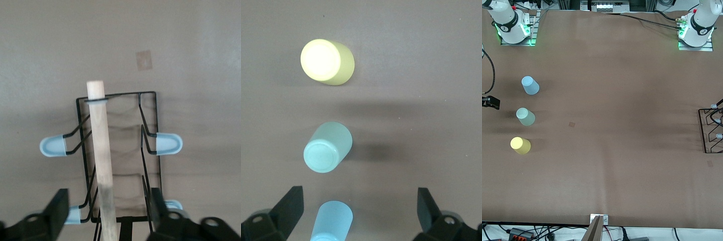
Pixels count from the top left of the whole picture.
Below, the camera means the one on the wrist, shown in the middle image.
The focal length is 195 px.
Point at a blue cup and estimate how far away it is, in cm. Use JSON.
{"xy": [332, 220], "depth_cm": 36.1}
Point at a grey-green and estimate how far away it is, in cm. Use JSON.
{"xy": [327, 148], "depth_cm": 29.2}
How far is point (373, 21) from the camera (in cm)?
33.0
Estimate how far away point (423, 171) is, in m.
0.388
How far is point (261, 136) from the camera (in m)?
0.381
